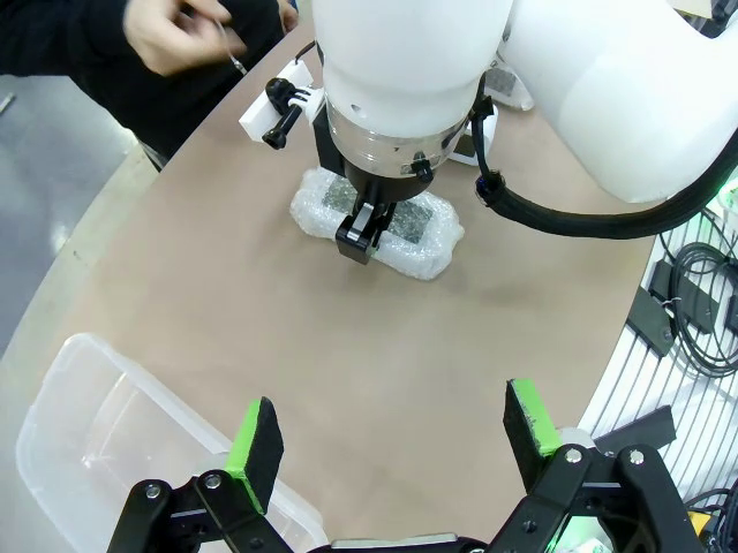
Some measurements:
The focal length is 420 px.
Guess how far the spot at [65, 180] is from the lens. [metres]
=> About 1.483 metres
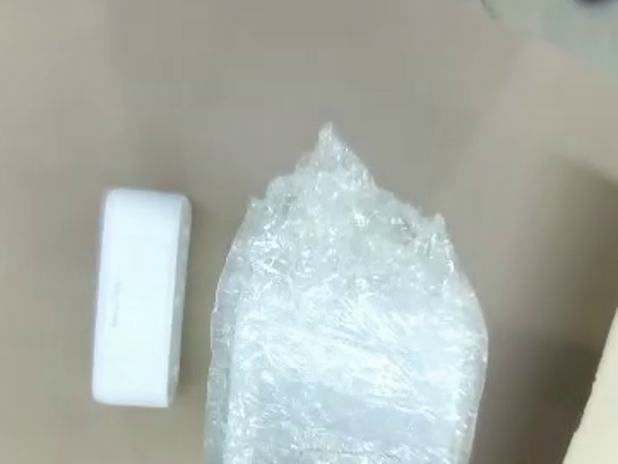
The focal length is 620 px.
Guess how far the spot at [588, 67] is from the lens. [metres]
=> About 0.471 metres
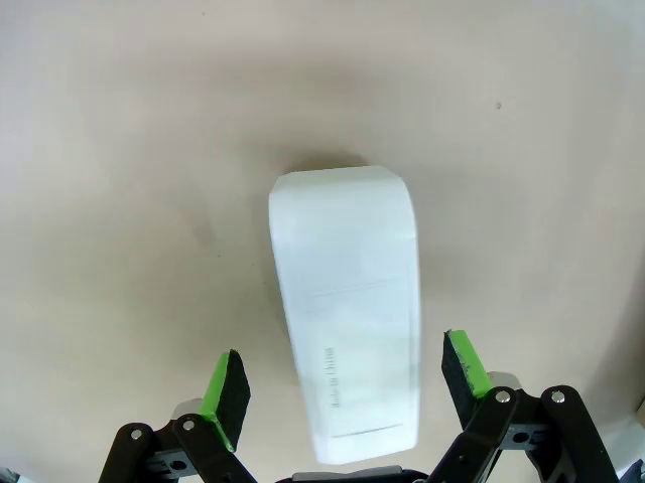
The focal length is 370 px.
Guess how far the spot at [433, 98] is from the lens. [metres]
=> About 0.167 metres
